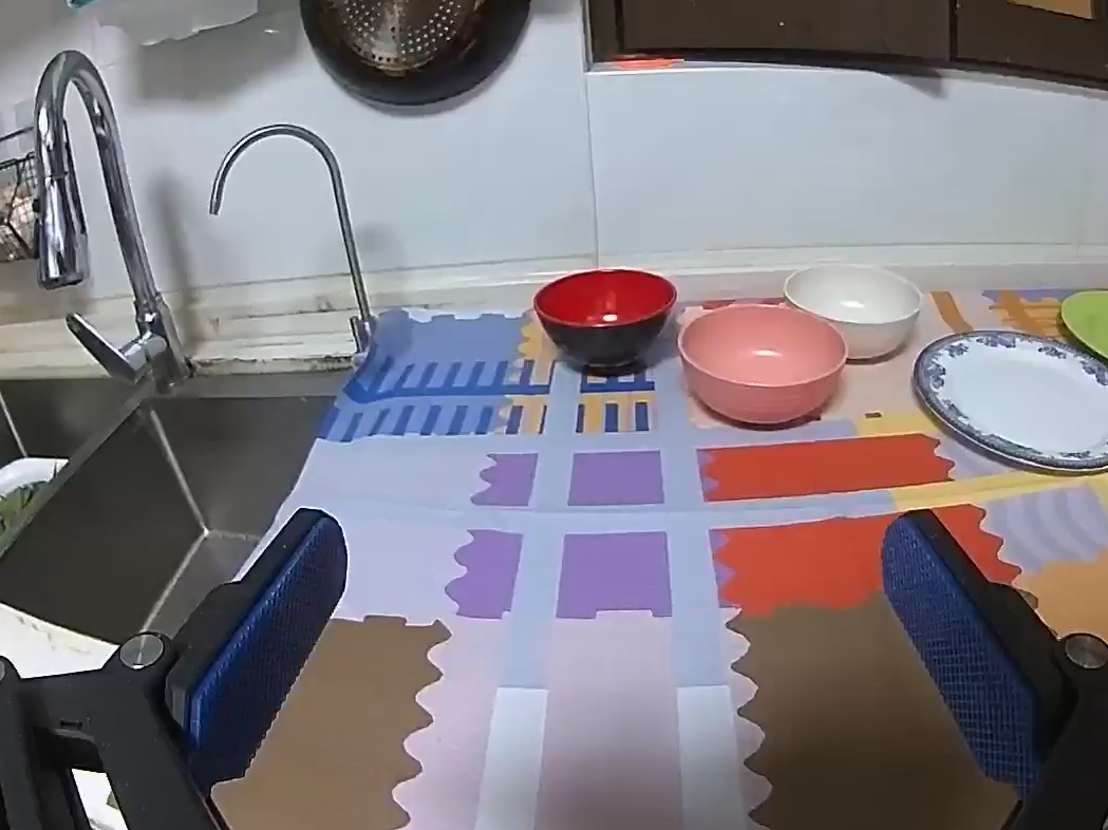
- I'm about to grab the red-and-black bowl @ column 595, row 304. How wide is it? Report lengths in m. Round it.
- 0.10 m
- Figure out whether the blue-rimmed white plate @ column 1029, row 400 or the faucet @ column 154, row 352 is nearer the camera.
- the blue-rimmed white plate
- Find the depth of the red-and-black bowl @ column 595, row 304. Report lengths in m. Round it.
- 0.57 m
